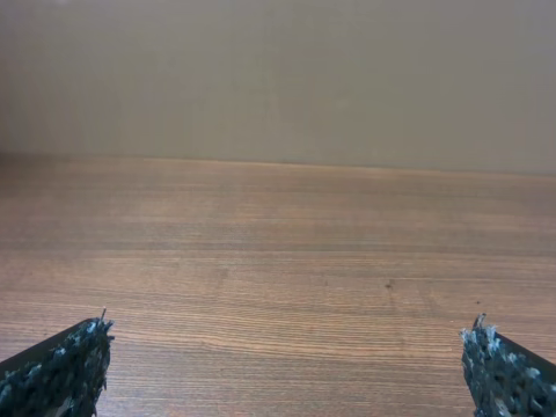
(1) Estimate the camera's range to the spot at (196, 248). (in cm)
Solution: 41.9 cm.
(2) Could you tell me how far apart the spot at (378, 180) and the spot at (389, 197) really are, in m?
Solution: 0.055 m.
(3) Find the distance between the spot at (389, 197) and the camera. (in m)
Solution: 0.522 m.
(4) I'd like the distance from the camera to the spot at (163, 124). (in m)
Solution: 0.615 m.
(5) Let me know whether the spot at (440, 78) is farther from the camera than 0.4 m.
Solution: Yes.
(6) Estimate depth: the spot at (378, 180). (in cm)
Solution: 57.0 cm.
